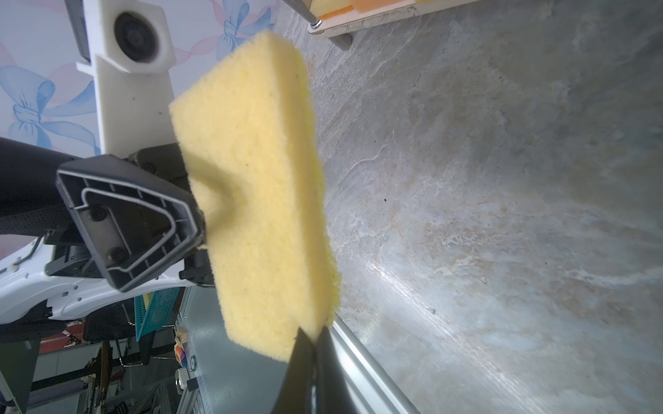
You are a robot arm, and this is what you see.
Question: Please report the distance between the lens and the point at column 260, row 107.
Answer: about 78 mm

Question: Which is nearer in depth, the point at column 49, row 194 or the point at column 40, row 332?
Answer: the point at column 49, row 194

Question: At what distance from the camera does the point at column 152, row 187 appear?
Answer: about 93 mm

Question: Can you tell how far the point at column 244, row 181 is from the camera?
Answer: about 89 mm

